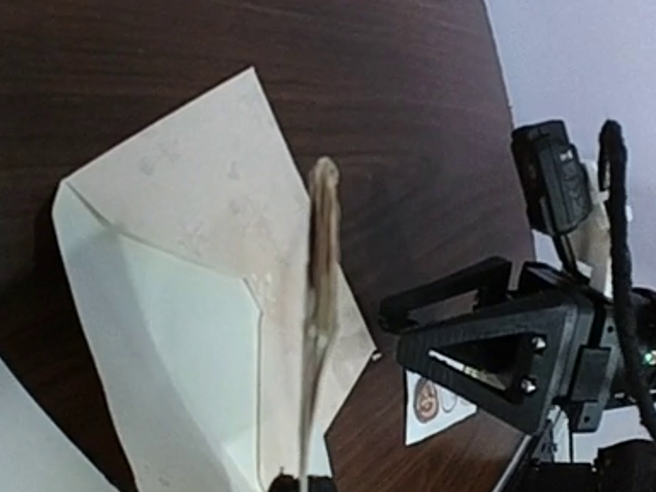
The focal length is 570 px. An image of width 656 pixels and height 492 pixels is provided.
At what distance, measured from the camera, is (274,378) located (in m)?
0.240

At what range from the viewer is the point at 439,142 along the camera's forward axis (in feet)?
1.364

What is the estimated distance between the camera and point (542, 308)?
23.9 centimetres

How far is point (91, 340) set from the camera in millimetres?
171

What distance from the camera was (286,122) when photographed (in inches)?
10.50

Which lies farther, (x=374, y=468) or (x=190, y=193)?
(x=374, y=468)

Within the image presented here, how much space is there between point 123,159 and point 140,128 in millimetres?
15

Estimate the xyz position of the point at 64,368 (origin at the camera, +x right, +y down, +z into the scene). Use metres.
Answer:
(-0.081, 0.039, 0.163)

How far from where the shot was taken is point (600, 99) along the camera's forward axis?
58.7 centimetres

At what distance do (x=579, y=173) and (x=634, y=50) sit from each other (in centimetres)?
41.3

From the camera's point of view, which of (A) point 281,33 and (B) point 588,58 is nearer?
(A) point 281,33

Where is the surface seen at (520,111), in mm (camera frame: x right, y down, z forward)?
(227, -154, 638)

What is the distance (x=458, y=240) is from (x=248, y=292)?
23.2 centimetres

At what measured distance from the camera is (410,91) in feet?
1.264

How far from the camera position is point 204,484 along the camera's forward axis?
7.93 inches

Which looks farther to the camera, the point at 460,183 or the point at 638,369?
the point at 460,183

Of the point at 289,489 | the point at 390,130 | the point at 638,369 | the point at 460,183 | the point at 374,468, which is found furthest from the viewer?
the point at 460,183

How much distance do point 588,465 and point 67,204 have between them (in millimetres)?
494

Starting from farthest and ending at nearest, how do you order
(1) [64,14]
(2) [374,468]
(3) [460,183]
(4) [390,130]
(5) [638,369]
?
(3) [460,183] > (4) [390,130] > (2) [374,468] > (5) [638,369] > (1) [64,14]

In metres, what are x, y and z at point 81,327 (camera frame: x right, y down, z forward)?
(-0.077, 0.026, 0.169)

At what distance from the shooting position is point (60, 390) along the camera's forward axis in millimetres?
160

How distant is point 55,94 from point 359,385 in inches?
8.10

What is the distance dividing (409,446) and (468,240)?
0.177 meters
